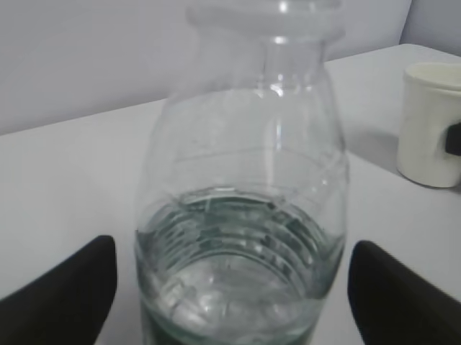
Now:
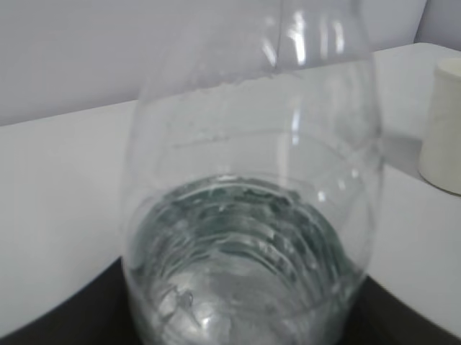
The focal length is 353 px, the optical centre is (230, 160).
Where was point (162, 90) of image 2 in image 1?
[158, 94]
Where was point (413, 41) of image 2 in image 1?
[399, 42]
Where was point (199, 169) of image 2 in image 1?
[195, 168]
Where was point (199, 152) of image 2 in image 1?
[194, 152]
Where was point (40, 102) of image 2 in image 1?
[44, 107]
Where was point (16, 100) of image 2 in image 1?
[21, 106]
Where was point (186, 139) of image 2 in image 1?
[182, 141]
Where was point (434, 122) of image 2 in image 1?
[407, 122]
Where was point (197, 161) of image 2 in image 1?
[192, 160]
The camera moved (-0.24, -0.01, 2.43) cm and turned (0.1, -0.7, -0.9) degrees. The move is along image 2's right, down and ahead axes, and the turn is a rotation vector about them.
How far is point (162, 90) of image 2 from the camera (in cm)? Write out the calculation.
Same point in image 1: (158, 94)
Lens distortion: small
With the camera's turn undone = (158, 94) rotated by (-0.1, 0.7, 0.9) degrees = (164, 94)
Disparity in y = 94 - 90 = 4 px, too small to triangulate
Estimated depth ≈ 40.7 cm
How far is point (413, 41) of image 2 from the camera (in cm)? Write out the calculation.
Same point in image 1: (399, 42)
Lens distortion: small
With the camera's turn undone = (399, 42) rotated by (-0.1, 0.7, 0.9) degrees = (406, 45)
Disparity in x = 406 - 413 = -7 px, too small to triangulate
Estimated depth ≈ 71.9 cm
